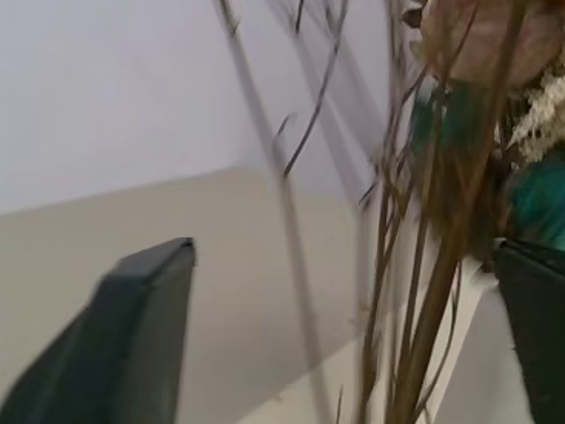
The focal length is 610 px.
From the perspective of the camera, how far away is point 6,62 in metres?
0.580

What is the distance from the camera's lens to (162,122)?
0.768 m

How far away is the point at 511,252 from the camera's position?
101mm

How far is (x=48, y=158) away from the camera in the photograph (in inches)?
25.44

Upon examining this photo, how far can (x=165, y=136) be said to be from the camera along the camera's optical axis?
2.547ft

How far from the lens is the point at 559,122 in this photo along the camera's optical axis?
171mm

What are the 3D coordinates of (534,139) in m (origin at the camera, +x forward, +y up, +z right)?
(0.176, 0.021, 0.074)

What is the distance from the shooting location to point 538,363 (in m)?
0.089

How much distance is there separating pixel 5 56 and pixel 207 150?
0.317m

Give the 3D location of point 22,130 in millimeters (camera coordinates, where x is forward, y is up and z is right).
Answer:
(614, 83, -263)

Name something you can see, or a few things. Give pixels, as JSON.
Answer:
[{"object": "stems", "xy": [407, 349]}]

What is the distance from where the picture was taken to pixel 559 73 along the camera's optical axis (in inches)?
6.62
